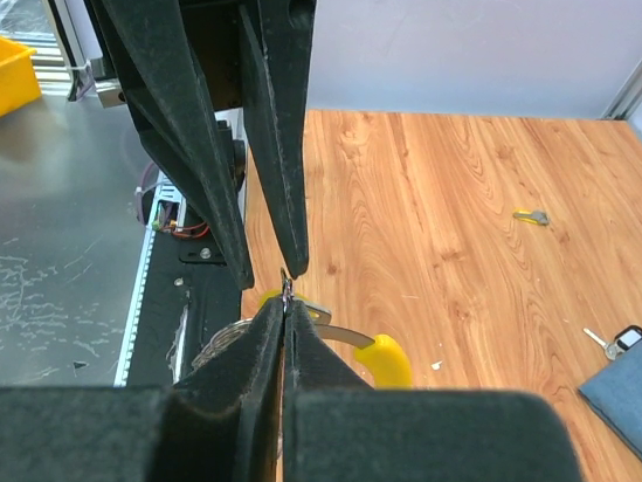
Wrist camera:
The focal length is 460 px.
The z-distance from the camera to the spot at pixel [185, 39] is 12 cm.
The z-distance from the camera to the spot at pixel [584, 81] is 88 cm.
The z-distance from the camera to the spot at pixel [158, 25] is 12 cm.
The z-distance from the camera to the spot at pixel [298, 101] is 14 cm.
The z-distance from the camera to the spot at pixel [387, 332] is 55 cm.
The z-distance from the camera to the spot at pixel [611, 380] is 52 cm.
